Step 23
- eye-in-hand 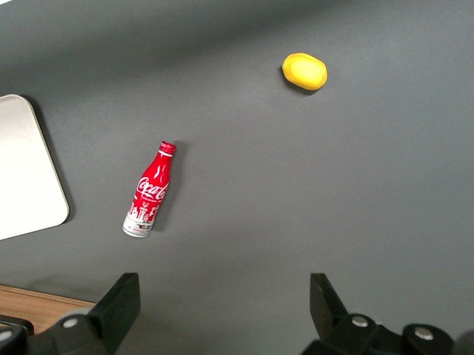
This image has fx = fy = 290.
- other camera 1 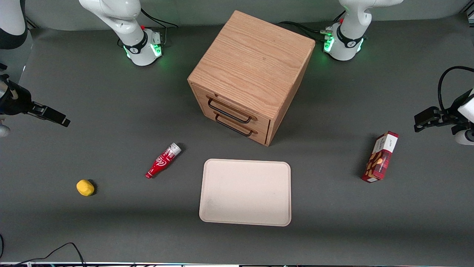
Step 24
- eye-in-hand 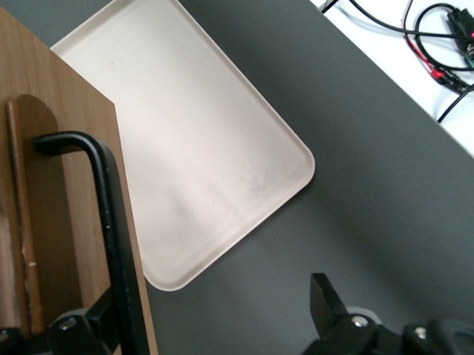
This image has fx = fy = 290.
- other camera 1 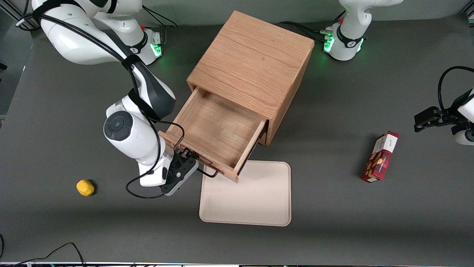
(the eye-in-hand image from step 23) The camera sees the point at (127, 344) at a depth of 64 centimeters.
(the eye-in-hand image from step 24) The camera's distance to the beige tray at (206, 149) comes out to 41 centimeters.
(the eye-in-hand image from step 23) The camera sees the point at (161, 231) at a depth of 60 centimeters.
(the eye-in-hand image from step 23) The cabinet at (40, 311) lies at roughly 61 centimeters from the camera.
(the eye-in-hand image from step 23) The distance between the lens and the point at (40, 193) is 60 centimeters.
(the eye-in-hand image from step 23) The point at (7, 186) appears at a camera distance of 60 centimeters.
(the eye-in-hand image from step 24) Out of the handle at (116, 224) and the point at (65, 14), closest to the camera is the handle at (116, 224).
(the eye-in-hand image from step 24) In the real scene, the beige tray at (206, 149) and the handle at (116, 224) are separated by 29 centimeters, point to point.
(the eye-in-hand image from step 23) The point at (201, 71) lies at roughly 55 centimeters from the camera.
